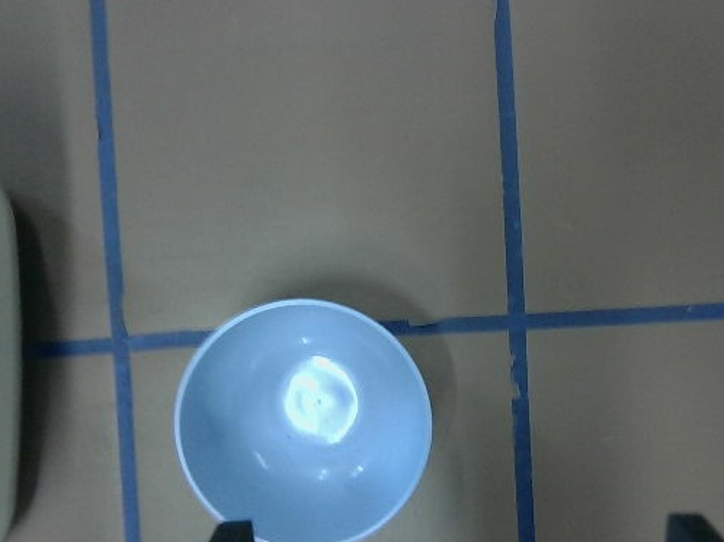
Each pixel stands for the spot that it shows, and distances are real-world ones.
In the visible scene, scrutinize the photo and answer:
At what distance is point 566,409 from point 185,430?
0.22m

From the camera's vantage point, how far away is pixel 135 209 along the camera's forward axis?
0.41 metres

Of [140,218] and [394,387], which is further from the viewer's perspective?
[140,218]

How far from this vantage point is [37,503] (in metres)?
0.42

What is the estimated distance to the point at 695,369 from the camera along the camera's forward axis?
1.257 feet

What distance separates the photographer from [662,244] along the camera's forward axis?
0.38 meters

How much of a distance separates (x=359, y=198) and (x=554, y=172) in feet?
0.38

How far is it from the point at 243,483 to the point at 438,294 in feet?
0.51

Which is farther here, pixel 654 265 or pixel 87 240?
pixel 87 240

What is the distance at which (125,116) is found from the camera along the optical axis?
0.41 meters

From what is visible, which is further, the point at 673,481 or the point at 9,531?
the point at 9,531

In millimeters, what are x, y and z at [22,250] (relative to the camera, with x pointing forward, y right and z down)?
(417, -203, -12)

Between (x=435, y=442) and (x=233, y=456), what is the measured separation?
118 millimetres

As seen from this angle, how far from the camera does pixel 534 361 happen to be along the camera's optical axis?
39.2 cm

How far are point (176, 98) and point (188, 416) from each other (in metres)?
0.18

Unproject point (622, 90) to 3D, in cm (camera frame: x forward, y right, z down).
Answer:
(38.2, 15.1, -10.4)

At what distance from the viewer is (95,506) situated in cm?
41.9

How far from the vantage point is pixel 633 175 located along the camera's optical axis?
0.38 m

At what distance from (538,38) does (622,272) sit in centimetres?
14.4

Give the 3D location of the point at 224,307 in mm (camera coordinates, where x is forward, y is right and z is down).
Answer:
(409, -82, 22)

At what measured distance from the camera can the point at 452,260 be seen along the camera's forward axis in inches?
15.53
